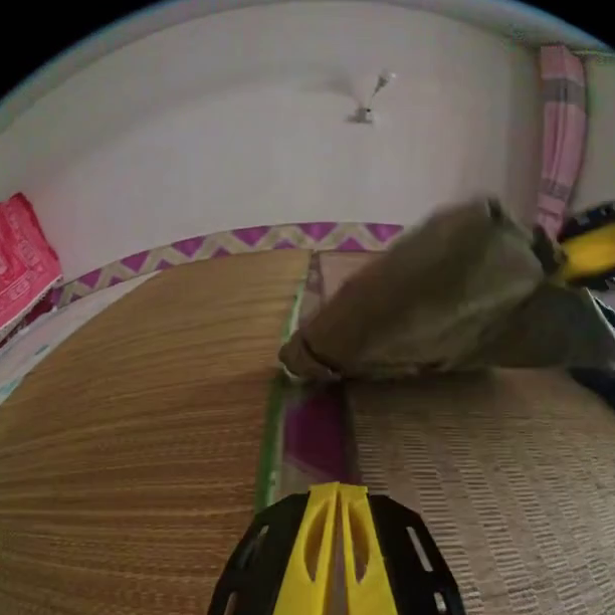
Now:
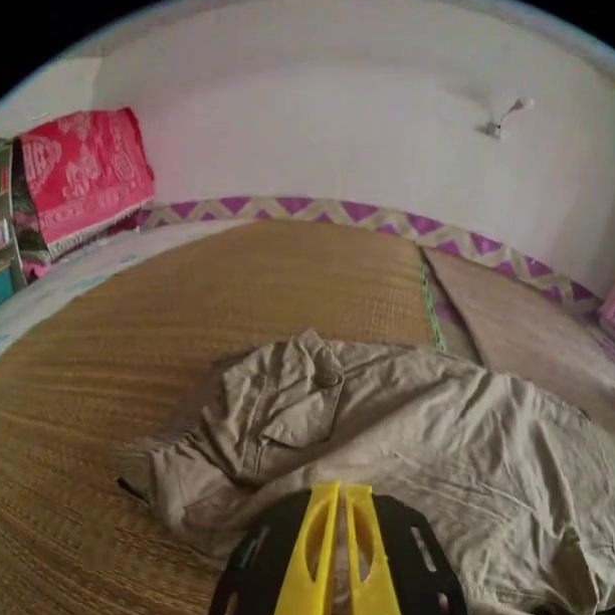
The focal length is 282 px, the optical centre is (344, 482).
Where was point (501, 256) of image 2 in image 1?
[403, 237]
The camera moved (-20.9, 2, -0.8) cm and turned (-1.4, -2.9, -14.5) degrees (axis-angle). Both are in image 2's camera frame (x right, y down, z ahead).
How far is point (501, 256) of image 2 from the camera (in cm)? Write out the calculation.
Same point in image 1: (403, 237)
Lens distortion: too large to triangulate
Depth ≈ 140.1 cm
